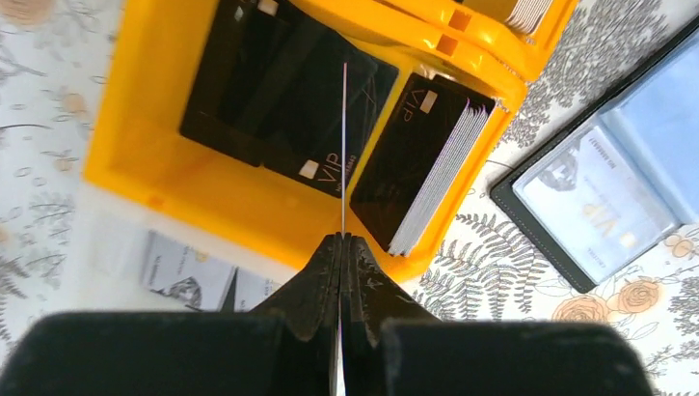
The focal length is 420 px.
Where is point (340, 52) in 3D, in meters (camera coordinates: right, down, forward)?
(-0.005, -0.082, 0.232)

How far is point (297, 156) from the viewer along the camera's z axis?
25.3cm

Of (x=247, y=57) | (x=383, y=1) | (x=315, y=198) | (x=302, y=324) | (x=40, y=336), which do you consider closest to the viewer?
(x=40, y=336)

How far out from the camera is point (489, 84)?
0.577ft

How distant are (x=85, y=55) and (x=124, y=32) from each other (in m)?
0.104

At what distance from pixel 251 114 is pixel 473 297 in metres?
0.193

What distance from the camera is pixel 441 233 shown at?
22.9cm

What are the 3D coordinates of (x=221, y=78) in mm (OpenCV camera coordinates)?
(-74, -69, 239)

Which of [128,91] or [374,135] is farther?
[374,135]

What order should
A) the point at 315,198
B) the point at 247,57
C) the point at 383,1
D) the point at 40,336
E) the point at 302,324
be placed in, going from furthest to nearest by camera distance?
the point at 315,198 > the point at 247,57 > the point at 383,1 > the point at 302,324 > the point at 40,336

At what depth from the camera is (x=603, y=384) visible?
1.17 inches

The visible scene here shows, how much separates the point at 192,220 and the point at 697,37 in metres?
0.278

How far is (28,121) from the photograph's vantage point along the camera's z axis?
25.7cm

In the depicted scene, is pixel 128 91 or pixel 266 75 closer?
pixel 128 91

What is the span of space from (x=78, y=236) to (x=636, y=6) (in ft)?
1.217

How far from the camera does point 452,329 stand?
3.2cm

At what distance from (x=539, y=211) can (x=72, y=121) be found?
0.967 ft

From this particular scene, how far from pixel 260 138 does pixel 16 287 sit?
0.221 m

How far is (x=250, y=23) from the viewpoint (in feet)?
0.749

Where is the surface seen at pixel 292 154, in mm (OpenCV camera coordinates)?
(-35, -27, 253)

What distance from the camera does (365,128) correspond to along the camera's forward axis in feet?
0.808

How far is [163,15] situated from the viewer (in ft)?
0.570
